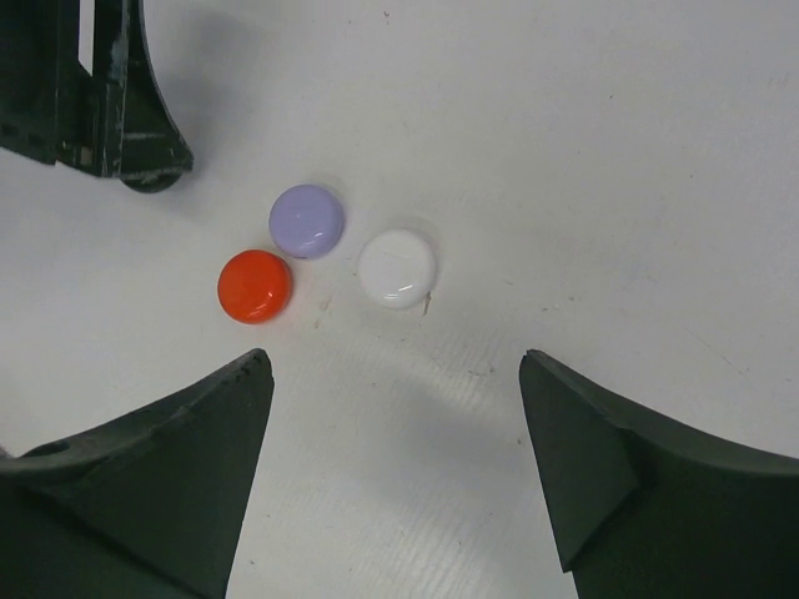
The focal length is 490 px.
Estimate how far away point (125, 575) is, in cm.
7.4
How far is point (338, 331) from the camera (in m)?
0.313
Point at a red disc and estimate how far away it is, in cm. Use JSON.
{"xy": [254, 290], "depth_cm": 30.9}
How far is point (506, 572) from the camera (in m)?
0.266
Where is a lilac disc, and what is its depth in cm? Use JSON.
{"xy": [306, 219], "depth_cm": 31.1}
